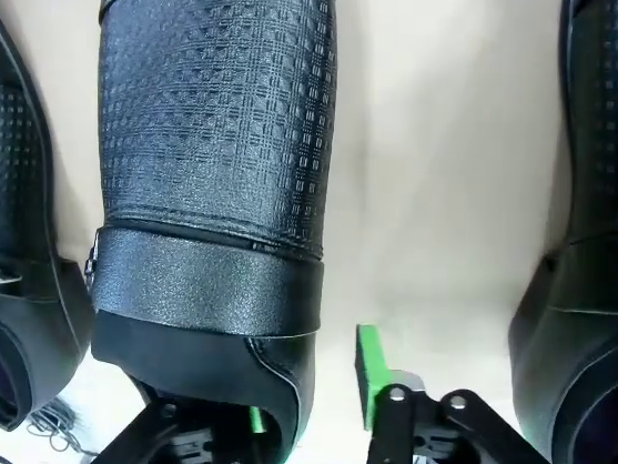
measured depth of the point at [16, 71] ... 0.148 m.
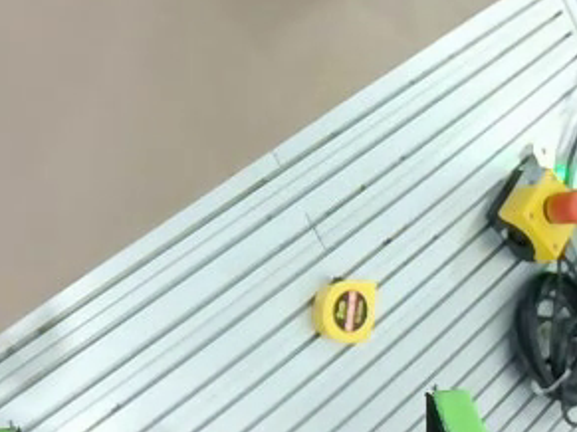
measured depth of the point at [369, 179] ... 0.708 m.
